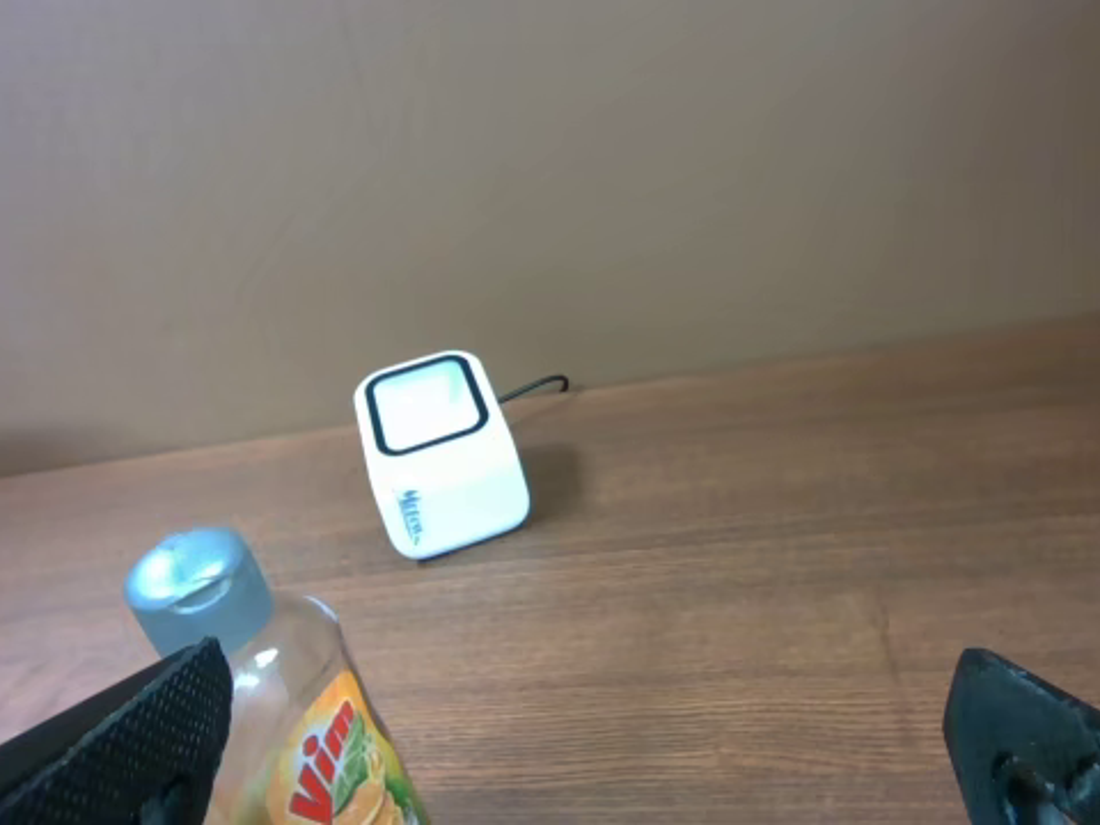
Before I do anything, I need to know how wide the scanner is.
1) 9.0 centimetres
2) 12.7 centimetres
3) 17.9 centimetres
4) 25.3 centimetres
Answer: 1
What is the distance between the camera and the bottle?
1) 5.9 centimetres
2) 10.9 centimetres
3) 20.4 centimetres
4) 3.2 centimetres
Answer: 3
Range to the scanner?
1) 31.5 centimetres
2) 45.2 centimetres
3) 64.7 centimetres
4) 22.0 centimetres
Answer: 2
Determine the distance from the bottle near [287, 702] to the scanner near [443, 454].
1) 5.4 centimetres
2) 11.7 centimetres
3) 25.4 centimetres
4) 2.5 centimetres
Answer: 3
